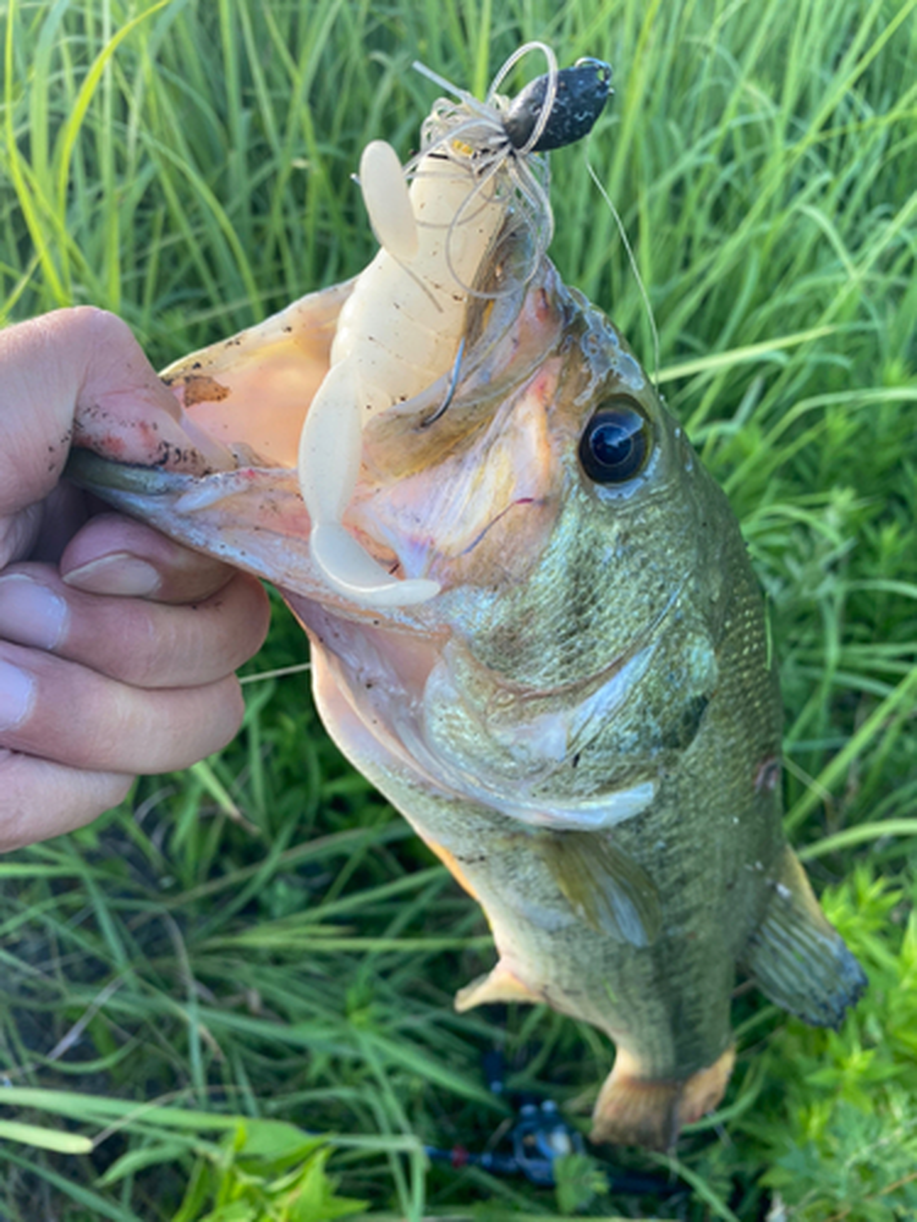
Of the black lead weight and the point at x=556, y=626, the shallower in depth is the black lead weight.
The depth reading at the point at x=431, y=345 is 198 millimeters.
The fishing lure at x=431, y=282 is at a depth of 194 millimeters.
